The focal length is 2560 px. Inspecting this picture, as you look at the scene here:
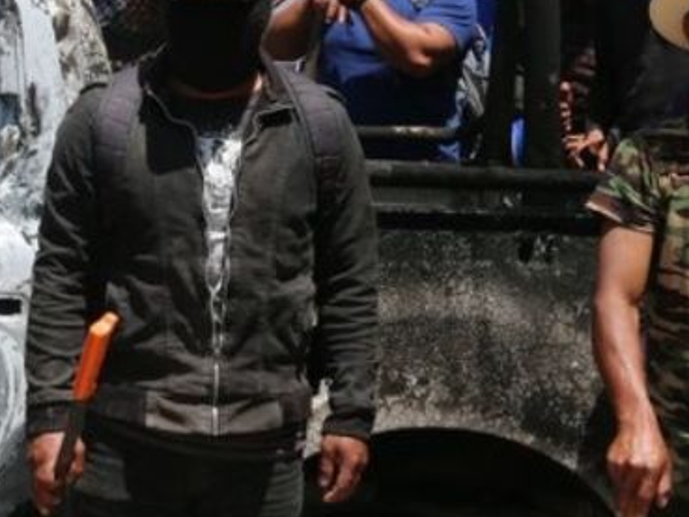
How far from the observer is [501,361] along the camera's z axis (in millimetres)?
5677

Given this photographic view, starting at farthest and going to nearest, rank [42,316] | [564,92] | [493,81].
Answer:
[564,92], [493,81], [42,316]

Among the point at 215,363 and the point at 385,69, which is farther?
the point at 385,69

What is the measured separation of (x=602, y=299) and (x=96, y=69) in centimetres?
127

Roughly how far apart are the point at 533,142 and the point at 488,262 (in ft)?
0.97

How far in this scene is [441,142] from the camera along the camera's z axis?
20.8 ft

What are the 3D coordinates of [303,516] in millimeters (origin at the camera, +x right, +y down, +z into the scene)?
(-92, 576, 5716)

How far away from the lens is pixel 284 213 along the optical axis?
5.02 metres

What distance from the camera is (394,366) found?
5.62 m

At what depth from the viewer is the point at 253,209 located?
499 cm

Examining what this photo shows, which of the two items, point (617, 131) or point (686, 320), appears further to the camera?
point (617, 131)

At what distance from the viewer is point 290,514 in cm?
511

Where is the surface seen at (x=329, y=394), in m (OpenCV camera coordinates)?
(-0.03, 0.27, 5.15)

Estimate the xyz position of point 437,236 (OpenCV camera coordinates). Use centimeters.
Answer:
(20, -5, 563)

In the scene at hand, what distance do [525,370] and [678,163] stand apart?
854 mm

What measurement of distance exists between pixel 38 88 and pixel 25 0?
0.19m

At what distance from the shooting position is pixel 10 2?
544 centimetres

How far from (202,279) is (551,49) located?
3.61 ft

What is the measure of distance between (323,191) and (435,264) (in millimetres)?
622

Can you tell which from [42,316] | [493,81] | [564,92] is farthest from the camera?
[564,92]

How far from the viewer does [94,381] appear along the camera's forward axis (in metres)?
4.85

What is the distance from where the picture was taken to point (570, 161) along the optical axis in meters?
6.15

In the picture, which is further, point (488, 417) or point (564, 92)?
point (564, 92)
